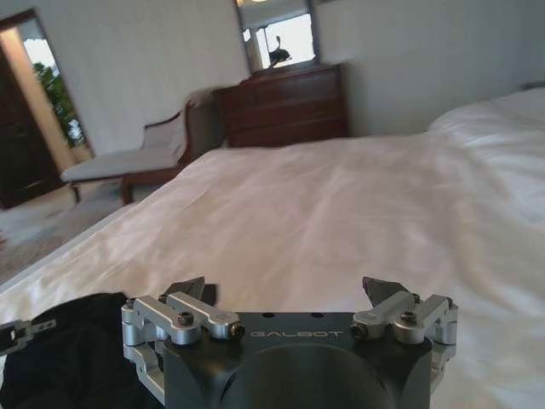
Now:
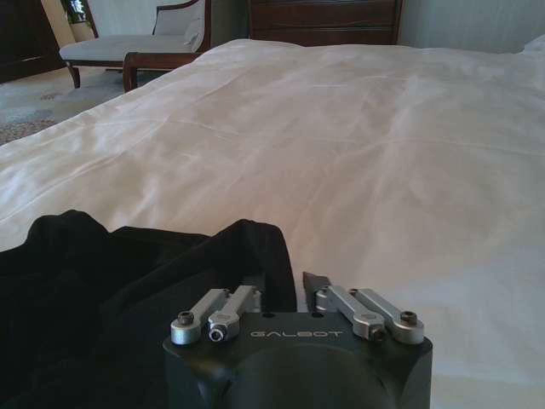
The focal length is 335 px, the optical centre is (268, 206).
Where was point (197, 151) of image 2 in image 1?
[183, 250]
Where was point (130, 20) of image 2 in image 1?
[122, 139]
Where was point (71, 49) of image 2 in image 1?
[71, 172]
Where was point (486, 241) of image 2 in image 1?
[355, 279]
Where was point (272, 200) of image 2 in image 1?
[231, 276]
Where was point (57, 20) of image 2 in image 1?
[55, 146]
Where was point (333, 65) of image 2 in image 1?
[281, 167]
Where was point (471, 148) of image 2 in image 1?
[360, 220]
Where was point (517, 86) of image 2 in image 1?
[406, 166]
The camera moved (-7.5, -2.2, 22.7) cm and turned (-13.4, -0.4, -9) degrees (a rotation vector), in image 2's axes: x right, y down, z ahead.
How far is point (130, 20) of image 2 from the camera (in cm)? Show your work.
Match in image 1: (122, 139)
Lens distortion: small
With the camera's turn undone = (122, 139) rotated by (13.4, 0.4, 9) degrees = (132, 28)
Parallax in y = 28 − 20 = 8 px, too small to triangulate
Depth by eye ≈ 354.8 cm
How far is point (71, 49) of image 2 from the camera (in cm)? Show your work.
Match in image 1: (71, 172)
Lens distortion: small
With the camera's turn undone = (71, 172) rotated by (13.4, 0.4, 9) degrees = (76, 57)
Parallax in y = 57 − 49 = 8 px, too small to triangulate
Depth by eye ≈ 313.8 cm
